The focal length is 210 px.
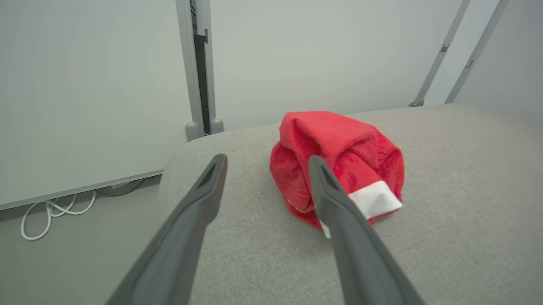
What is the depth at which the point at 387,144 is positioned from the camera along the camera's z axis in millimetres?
211

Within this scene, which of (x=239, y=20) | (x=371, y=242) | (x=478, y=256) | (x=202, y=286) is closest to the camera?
(x=371, y=242)

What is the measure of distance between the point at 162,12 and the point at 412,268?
2.062ft

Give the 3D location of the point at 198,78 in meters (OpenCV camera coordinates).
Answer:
(-0.201, -0.204, 0.579)

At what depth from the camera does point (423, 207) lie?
0.262m

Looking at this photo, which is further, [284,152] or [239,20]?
[239,20]

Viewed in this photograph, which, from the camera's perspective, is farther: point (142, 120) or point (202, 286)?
point (142, 120)

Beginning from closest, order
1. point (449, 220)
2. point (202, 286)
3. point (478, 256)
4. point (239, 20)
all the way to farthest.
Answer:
point (202, 286), point (478, 256), point (449, 220), point (239, 20)

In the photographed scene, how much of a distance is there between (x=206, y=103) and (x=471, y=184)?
63.2cm

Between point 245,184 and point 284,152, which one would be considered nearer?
point 284,152

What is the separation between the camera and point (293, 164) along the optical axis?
20.2 cm

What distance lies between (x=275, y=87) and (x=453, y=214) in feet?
1.843

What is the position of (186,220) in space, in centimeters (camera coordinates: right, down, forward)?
(-2.8, 2.4, 6.9)

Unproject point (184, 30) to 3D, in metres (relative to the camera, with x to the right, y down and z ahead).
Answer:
(-0.206, -0.290, 0.493)

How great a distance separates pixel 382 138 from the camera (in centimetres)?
21.2

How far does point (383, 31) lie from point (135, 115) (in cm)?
84.5

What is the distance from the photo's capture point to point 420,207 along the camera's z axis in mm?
261

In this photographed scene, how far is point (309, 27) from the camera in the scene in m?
0.604

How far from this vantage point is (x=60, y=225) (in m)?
0.573

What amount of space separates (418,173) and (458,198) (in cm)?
6.0

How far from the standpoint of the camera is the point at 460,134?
0.443 metres

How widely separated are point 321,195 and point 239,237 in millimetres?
170

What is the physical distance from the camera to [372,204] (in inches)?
6.35
